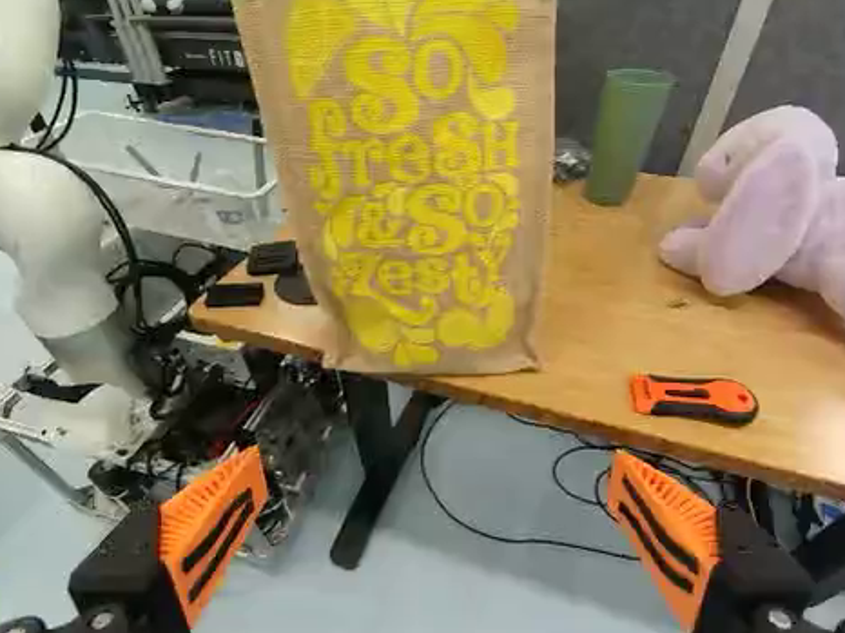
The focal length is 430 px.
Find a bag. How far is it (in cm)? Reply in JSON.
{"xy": [410, 191], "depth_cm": 32.4}
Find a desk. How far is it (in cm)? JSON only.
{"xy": [592, 336], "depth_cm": 47.5}
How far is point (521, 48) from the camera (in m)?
0.291
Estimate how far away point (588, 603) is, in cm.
92.7
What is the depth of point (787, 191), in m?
0.429
